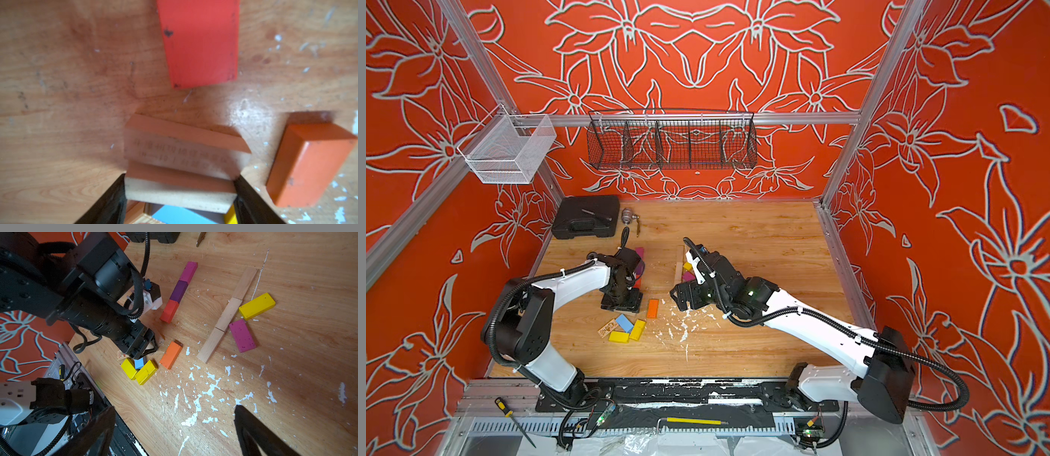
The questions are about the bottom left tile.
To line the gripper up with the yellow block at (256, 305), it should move 17 centimeters to the right and 3 centimeters up.
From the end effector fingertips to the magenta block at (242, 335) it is 22 centimeters.
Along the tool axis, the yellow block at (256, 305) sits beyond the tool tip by 20 centimeters.
